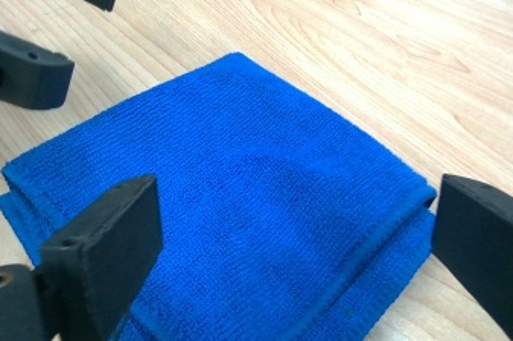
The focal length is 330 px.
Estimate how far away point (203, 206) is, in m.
0.15
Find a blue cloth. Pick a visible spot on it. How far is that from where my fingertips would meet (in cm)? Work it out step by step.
Where the fingertips would meet: at (295, 188), depth ≈ 11.2 cm
Blue cloth: at (297, 218), depth ≈ 14.2 cm
Forward = object depth - fingertip depth = 14.2 - 11.2 = 3.0 cm
Right of the fingertips ≈ 0.3 cm
Down from the fingertips ≈ 1.5 cm
Distance = √(forward² + right² + down²) = √(3.0² + 0.3² + 1.5²) = 3.4 cm
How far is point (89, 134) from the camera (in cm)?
15.2
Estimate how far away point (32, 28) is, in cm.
26.1
